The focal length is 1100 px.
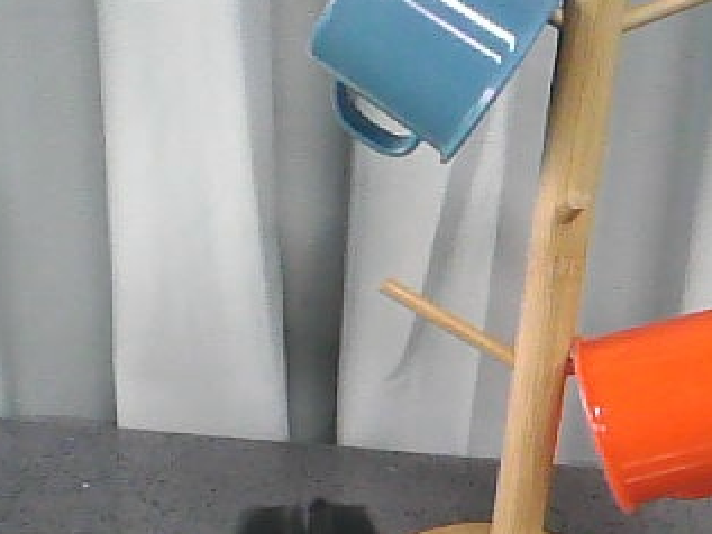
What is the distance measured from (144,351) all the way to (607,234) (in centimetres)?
26.8

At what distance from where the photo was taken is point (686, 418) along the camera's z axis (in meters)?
0.419

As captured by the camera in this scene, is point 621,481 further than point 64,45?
No

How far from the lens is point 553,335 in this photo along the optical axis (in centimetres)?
43.7

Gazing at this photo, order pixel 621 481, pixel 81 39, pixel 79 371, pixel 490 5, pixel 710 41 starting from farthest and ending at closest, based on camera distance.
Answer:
pixel 79 371 > pixel 81 39 > pixel 710 41 > pixel 621 481 > pixel 490 5

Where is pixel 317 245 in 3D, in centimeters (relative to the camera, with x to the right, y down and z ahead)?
(-2.2, -1.2, 62.6)

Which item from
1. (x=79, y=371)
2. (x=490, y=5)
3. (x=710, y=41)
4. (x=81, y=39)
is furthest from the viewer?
(x=79, y=371)

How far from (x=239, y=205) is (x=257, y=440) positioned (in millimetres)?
145

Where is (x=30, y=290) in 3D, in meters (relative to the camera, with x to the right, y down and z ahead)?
(-0.193, 0.014, 0.648)

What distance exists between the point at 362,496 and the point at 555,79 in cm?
27.7

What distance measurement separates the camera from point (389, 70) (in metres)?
0.392

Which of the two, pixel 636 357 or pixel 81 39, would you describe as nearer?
pixel 636 357

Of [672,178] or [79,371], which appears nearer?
[672,178]

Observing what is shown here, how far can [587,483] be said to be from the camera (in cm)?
61.7

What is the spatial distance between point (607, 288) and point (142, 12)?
0.289 m

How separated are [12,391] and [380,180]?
27.2 cm

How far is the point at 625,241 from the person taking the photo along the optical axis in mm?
609

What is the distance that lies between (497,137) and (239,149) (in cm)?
13.1

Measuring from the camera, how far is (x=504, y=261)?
0.582 metres

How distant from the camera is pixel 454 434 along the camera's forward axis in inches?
24.90

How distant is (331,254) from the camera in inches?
24.65

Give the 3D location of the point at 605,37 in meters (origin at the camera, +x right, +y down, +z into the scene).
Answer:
(0.085, -0.079, 0.391)

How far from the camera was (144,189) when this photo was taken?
0.595 meters
